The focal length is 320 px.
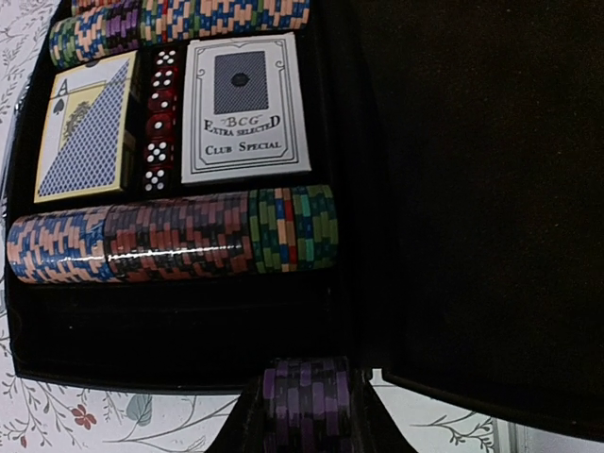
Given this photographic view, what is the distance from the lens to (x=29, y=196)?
142 millimetres

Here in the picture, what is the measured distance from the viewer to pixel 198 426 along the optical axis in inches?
6.15

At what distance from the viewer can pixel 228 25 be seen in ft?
0.537

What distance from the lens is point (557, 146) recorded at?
0.242 ft

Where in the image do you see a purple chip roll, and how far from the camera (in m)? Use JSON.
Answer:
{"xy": [307, 401], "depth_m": 0.074}

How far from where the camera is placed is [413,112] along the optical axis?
0.425 feet

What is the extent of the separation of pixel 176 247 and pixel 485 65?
141mm

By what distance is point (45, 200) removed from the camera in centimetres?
14.3

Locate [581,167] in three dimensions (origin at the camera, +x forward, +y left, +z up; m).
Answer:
(0.067, -0.080, 0.016)

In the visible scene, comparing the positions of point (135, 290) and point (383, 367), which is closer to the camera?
point (383, 367)

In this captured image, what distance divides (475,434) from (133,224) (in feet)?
0.792

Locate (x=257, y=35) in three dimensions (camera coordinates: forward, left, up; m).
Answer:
(0.172, 0.028, 0.115)

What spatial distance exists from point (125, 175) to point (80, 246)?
0.046 metres

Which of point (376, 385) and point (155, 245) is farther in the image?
point (376, 385)

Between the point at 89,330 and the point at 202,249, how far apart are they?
9.7 cm

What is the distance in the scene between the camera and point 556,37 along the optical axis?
6.6 centimetres

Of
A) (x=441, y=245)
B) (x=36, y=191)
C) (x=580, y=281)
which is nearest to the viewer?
(x=580, y=281)

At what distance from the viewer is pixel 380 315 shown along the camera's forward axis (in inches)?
5.30
